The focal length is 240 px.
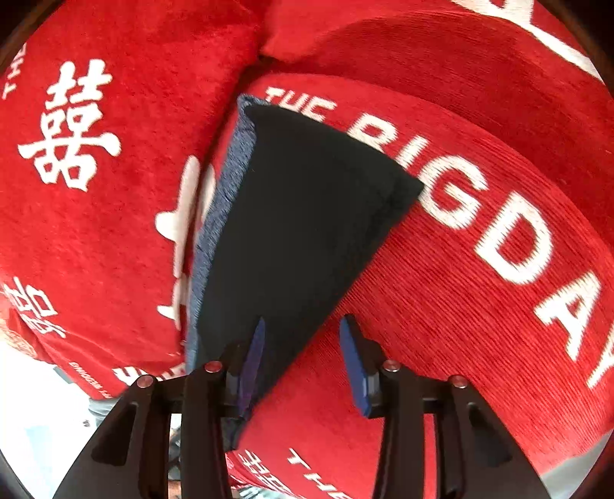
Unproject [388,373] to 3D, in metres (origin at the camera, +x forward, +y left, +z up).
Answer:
(0.074, -0.030, -0.038)

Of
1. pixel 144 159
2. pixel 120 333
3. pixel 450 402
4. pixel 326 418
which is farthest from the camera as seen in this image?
pixel 120 333

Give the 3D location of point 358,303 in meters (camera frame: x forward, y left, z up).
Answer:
(0.129, -0.031, -0.022)

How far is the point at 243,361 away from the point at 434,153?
4.92 inches

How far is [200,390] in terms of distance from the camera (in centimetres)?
6.5

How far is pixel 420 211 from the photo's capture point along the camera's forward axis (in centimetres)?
10.0

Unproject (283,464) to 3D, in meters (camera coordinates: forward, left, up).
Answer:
(0.241, 0.027, -0.274)

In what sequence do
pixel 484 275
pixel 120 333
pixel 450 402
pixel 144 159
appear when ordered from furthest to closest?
pixel 120 333 > pixel 144 159 > pixel 484 275 > pixel 450 402

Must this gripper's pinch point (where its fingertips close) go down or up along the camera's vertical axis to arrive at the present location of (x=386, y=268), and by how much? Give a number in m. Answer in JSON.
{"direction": "up", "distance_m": 0.034}

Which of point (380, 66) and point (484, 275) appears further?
point (380, 66)

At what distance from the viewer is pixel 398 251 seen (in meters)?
0.110

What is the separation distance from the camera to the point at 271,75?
0.597 ft

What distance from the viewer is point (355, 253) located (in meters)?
0.122

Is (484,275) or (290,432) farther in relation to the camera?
(290,432)

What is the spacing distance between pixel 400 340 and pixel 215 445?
0.325ft

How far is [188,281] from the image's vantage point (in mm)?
361

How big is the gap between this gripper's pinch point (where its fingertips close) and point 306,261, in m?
0.041

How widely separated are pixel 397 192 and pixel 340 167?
0.108 feet

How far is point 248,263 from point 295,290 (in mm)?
52

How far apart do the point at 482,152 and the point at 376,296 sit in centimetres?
9.1

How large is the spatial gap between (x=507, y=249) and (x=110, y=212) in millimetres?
388

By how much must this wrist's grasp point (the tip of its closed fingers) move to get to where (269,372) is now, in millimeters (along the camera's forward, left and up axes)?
(67, 30, -60)

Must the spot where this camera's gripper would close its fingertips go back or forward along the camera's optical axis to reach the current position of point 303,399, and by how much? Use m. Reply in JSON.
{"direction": "forward", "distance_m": 0.049}

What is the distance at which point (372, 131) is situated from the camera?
0.115m

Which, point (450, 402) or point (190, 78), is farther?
point (190, 78)

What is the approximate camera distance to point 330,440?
162 mm

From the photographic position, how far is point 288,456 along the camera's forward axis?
22.1cm
